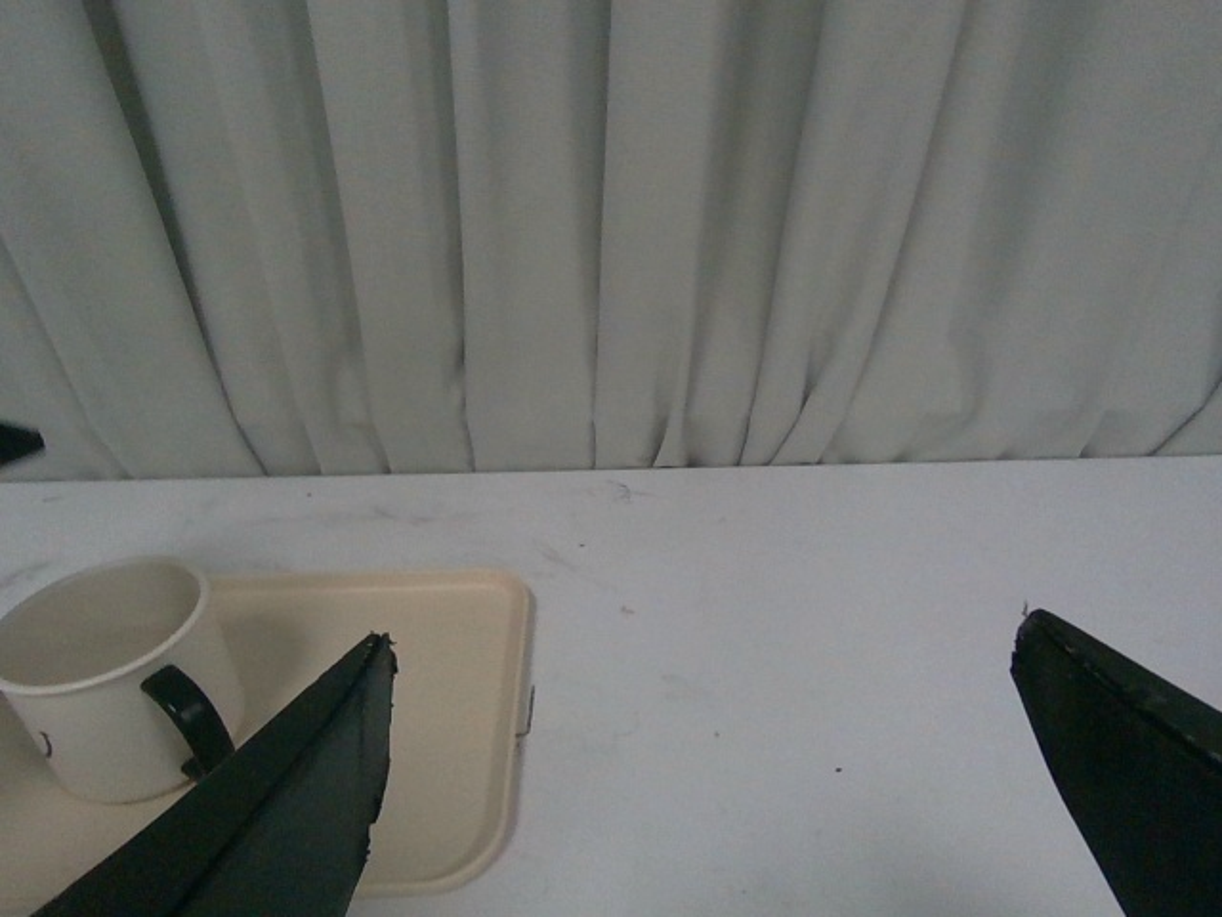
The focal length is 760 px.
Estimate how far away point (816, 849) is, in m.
0.35
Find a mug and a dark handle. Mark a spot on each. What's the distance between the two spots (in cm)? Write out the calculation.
Mug: pixel (121, 682), depth ≈ 32.8 cm
Dark handle: pixel (188, 707), depth ≈ 33.4 cm
Gap in the image plane ≈ 2.9 cm
Depth gap = 33.4 - 32.8 = 0.6 cm
Total distance = sqrt(gap in the image plane^2 + depth gap^2) = sqrt(2.9^2 + 0.6^2) = 3.0 cm
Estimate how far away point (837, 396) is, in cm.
58.5
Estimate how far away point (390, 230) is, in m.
0.50
